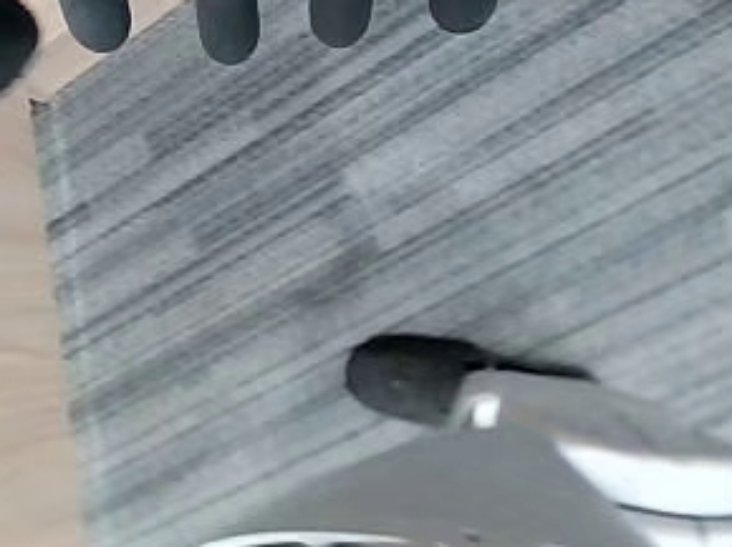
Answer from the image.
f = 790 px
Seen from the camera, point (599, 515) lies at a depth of 19 centimeters.
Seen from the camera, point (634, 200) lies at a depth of 62 centimeters.
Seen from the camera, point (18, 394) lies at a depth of 58 centimeters.
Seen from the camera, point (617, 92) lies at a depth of 62 centimeters.
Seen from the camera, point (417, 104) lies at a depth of 64 centimeters.
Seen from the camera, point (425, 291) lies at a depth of 64 centimeters.
